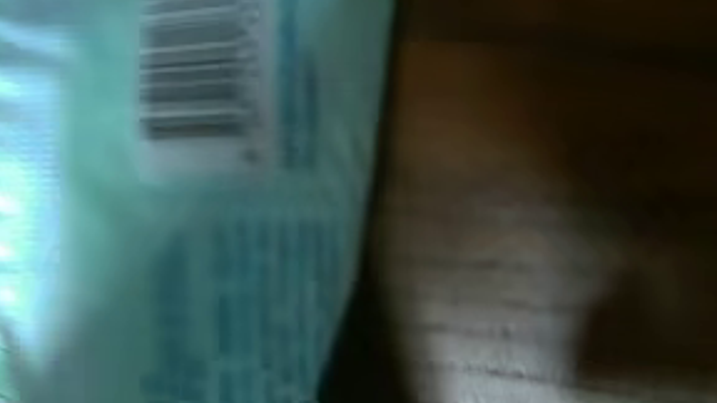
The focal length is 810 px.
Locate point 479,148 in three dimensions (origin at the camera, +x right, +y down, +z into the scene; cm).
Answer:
(1.5, -0.7, 11.1)

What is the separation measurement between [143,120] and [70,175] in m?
0.01

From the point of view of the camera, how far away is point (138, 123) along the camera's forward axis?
9.0 cm

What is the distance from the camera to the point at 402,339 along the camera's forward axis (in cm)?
12.0

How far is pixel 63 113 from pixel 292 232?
0.101ft

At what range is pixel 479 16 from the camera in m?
0.11

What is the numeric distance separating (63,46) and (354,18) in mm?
35

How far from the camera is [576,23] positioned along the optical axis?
0.344 feet

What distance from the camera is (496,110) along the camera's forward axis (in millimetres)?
110

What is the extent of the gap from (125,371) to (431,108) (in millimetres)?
53

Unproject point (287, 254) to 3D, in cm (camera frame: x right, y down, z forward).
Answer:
(-0.8, 0.6, 9.1)

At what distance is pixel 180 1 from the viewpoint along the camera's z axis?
0.301ft

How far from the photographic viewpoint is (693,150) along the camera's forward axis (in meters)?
0.10

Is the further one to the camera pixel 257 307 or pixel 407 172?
pixel 407 172

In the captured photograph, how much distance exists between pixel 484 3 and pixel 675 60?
0.076ft

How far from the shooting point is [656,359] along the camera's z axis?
0.11 meters

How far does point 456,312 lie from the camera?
0.12 metres

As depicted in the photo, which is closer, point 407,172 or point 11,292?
point 11,292

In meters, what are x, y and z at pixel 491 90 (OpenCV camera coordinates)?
(0.016, -0.014, 0.109)

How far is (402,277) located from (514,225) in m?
0.02
